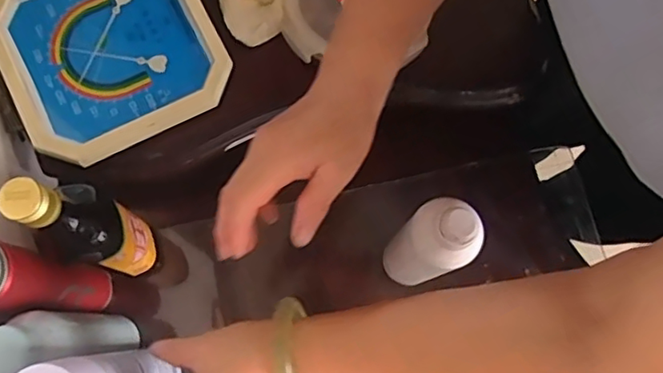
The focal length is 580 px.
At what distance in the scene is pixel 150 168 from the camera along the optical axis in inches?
24.20

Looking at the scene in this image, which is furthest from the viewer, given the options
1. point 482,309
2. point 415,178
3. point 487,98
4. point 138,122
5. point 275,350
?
point 415,178

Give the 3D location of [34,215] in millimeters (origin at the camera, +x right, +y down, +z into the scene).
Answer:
(-210, 21, 411)

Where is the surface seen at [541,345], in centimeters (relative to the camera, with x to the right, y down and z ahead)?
(11.8, 8.9, 33.3)

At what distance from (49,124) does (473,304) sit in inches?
17.32

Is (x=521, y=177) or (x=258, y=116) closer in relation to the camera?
(x=258, y=116)

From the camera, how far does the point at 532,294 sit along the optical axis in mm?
362

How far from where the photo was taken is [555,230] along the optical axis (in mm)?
749

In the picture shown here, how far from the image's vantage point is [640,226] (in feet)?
3.10

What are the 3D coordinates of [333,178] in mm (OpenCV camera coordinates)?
(1, -5, 393)

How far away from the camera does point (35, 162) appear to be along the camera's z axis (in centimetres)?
62.0

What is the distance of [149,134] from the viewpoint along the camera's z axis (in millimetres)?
593

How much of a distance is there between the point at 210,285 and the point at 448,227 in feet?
6.25

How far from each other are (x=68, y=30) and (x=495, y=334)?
0.52m

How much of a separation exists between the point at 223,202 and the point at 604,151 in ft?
2.42

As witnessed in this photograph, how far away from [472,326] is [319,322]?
11.1 centimetres

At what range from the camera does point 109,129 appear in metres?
0.58

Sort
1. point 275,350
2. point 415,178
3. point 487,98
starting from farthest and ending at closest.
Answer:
point 415,178, point 487,98, point 275,350

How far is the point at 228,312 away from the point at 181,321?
20.9cm

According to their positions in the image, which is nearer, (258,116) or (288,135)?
(288,135)

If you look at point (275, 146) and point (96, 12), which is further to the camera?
point (96, 12)

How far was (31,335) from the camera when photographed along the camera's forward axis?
426mm

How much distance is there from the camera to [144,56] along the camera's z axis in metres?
0.60
